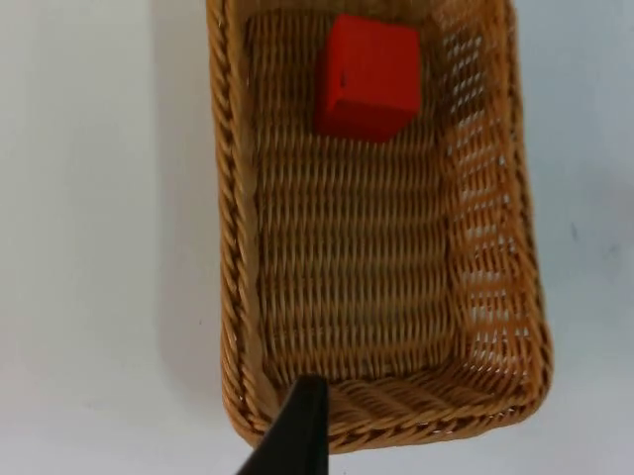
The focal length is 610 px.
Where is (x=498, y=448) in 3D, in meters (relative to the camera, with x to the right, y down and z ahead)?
(0.115, 0.130, 0.397)

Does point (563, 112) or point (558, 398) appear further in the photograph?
point (563, 112)

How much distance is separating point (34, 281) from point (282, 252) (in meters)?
0.14

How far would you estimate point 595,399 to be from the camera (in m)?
0.42

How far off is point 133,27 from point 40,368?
213mm

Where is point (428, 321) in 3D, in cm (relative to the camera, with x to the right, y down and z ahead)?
(6.8, 4.6, 38.7)

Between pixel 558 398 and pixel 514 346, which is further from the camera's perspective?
pixel 558 398

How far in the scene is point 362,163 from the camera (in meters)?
0.39

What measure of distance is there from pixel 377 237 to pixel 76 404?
200 mm

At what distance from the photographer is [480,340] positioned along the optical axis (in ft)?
1.25

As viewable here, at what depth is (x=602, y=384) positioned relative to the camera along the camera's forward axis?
42.7cm

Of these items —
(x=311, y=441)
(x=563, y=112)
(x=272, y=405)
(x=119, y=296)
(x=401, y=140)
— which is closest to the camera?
(x=311, y=441)

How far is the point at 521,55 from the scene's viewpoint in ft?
1.52

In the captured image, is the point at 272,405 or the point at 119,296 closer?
the point at 272,405

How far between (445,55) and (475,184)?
9.6 cm

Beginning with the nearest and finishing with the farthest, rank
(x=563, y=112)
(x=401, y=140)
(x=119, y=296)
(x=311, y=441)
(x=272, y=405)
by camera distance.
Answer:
(x=311, y=441) < (x=272, y=405) < (x=119, y=296) < (x=401, y=140) < (x=563, y=112)

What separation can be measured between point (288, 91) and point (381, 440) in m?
0.22

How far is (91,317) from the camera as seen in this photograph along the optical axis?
345 millimetres

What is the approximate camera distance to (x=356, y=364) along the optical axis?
0.37 metres

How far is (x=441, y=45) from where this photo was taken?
419 millimetres

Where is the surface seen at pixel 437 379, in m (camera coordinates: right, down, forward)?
(0.071, 0.081, 0.374)

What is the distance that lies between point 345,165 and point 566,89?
0.660 feet

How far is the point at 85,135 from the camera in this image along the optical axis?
363 millimetres
